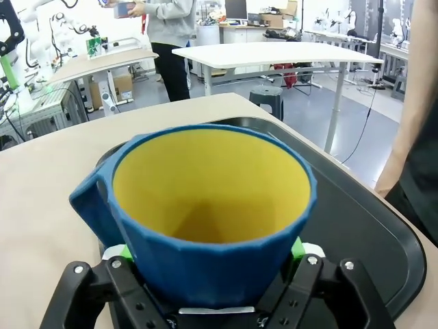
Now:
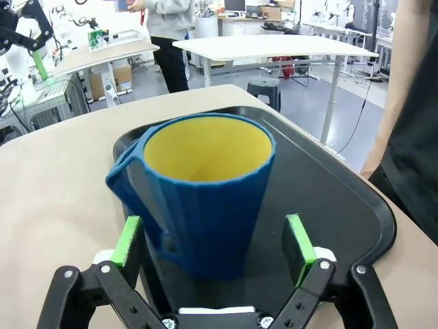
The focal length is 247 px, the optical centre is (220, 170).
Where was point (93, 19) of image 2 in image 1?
[93, 27]
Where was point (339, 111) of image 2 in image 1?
[343, 119]
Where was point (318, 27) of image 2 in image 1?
[320, 34]
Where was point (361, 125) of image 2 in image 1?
[365, 134]
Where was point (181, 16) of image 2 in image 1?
[182, 22]
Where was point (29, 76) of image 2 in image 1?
[26, 84]
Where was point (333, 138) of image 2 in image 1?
[338, 148]
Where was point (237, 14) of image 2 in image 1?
[238, 22]
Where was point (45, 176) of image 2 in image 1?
[24, 197]
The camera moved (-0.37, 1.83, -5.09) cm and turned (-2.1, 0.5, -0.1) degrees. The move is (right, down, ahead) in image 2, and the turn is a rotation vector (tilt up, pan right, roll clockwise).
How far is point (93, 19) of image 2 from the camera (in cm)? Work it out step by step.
In image 1: (93, 27)
Lens distortion: too large to triangulate
Estimated depth ≈ 264.9 cm
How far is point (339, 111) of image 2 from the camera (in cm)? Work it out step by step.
In image 1: (343, 119)
Lens distortion: too large to triangulate
Estimated depth ≈ 239.2 cm
